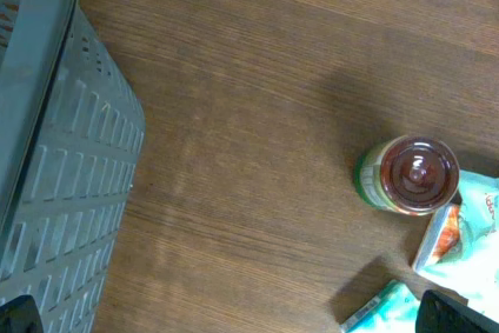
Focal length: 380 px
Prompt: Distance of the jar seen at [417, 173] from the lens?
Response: About 0.312 meters.

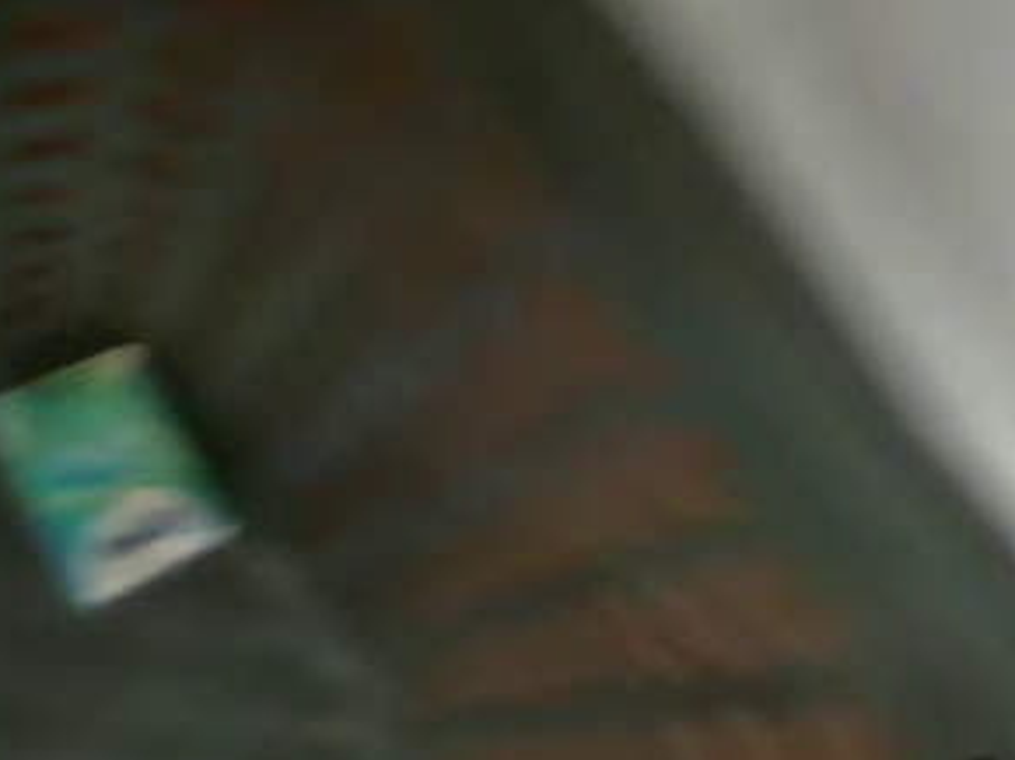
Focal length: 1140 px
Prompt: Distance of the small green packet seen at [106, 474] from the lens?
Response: About 0.388 meters.

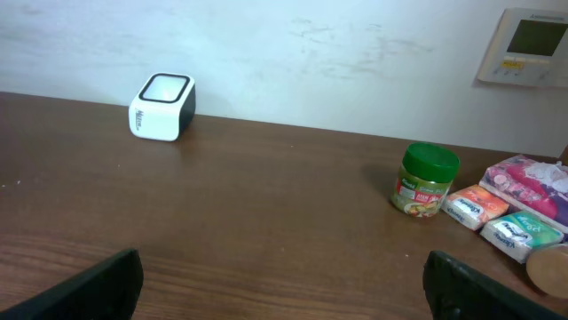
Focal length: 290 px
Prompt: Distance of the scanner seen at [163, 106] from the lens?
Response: About 0.490 meters.

